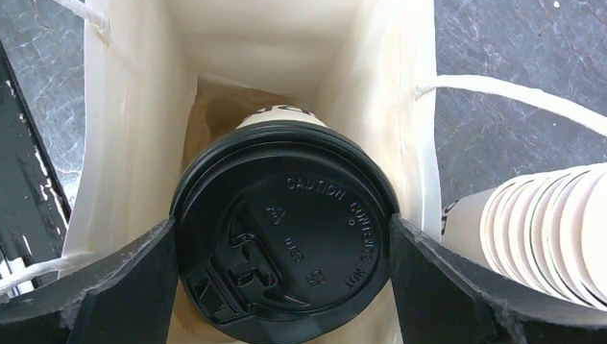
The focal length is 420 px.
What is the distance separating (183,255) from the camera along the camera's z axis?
0.143 m

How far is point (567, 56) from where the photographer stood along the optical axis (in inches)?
18.22

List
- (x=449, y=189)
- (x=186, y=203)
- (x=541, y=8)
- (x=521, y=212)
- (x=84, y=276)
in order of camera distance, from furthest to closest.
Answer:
(x=541, y=8)
(x=449, y=189)
(x=521, y=212)
(x=186, y=203)
(x=84, y=276)

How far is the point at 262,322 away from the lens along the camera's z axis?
0.505ft

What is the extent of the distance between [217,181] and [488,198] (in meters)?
0.249

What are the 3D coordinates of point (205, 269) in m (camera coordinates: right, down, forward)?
(-0.035, 0.035, 0.146)

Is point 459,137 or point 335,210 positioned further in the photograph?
point 459,137

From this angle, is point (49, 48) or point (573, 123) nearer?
point (49, 48)

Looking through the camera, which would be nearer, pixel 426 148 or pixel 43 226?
pixel 426 148

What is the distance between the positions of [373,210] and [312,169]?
26 mm

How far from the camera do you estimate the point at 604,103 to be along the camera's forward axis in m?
0.461

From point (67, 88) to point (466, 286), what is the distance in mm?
413

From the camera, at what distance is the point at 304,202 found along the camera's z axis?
5.63 inches

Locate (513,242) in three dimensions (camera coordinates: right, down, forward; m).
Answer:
(0.137, 0.046, 0.273)

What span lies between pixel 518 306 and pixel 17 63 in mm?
461

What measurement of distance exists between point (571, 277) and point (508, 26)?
1.072 feet

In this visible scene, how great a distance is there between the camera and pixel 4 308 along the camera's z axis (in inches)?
2.81

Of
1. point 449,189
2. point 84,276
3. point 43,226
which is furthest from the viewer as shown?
point 449,189

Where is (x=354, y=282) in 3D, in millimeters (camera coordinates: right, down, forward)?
(19, 41, 151)

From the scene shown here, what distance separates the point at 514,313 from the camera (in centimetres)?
6.8

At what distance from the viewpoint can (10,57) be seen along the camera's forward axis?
15.27 inches

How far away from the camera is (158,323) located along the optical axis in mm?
116

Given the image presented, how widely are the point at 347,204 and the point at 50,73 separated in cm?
37.3
